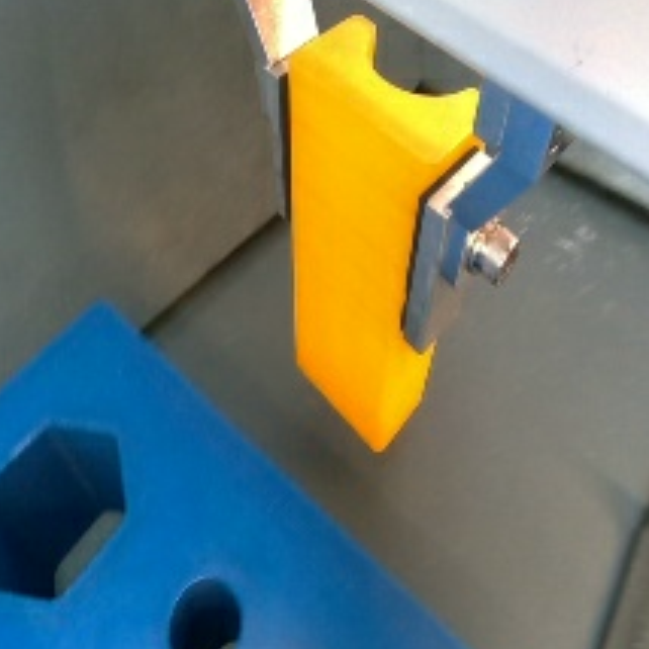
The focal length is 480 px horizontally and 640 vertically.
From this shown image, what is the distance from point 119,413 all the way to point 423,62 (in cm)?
28.0

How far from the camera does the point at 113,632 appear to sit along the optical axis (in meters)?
0.119

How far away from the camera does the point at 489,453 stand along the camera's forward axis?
0.662 ft

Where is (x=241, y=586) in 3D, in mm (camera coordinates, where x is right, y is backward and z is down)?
(-22, -125, 53)

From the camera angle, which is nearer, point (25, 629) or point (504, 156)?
point (504, 156)

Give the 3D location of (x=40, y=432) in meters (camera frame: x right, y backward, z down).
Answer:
(-0.090, -0.149, 0.026)

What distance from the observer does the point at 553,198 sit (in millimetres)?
289

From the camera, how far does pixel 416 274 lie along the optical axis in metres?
0.120

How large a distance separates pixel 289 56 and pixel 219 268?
13.7cm

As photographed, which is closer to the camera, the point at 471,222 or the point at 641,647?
the point at 471,222

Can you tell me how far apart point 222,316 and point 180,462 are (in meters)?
0.102

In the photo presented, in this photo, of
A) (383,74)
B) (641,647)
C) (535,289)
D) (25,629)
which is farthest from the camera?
(383,74)

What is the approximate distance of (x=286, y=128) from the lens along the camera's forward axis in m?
0.136

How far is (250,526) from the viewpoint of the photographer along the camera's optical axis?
5.26 inches

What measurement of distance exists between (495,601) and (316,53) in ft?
0.500

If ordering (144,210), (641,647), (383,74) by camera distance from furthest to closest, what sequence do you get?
(383,74), (144,210), (641,647)

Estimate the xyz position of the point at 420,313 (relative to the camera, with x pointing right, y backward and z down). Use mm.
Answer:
(25, -127, -2)

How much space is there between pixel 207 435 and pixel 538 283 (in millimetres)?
189

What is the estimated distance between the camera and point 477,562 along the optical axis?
17.8 cm

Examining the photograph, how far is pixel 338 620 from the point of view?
0.397 ft

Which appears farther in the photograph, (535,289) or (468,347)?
(535,289)

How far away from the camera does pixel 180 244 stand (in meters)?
0.236
